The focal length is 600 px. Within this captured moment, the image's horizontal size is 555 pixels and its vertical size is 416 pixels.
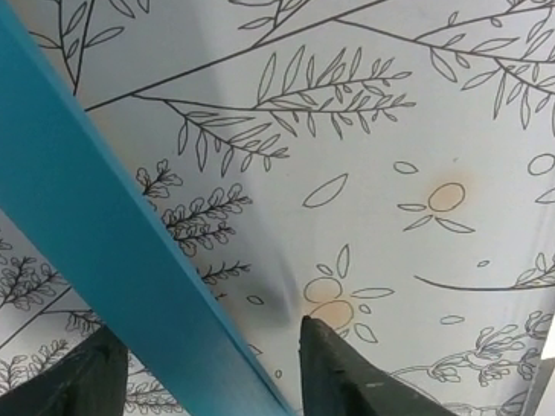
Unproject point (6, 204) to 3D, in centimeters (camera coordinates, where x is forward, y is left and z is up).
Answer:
(10.8, 5.1, 0.1)

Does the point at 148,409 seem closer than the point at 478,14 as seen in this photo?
No

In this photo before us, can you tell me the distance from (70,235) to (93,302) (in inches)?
0.69

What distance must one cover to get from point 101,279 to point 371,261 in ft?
0.216

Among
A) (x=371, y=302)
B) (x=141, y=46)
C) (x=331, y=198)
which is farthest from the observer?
(x=371, y=302)

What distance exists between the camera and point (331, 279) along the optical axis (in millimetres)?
150

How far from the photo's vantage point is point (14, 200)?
0.354 ft

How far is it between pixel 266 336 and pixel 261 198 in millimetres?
43

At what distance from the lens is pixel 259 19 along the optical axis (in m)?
0.111

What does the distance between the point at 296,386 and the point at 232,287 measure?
1.72 inches

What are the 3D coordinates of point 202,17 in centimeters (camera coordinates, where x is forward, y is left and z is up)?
(10.9, 1.4, 3.4)

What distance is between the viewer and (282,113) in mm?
123

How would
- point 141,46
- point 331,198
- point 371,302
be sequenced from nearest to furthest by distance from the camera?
point 141,46
point 331,198
point 371,302

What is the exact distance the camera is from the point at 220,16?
0.109m

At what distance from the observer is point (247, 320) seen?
0.152m

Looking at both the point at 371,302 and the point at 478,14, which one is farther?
the point at 371,302

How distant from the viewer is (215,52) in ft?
0.371

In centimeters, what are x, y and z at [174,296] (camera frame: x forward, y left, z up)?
(12.8, 2.2, -1.9)

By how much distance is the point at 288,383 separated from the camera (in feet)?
0.553

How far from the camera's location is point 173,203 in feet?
0.422

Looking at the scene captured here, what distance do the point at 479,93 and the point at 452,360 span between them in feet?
0.274

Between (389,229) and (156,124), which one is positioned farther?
(389,229)

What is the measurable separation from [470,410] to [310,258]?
0.090 metres
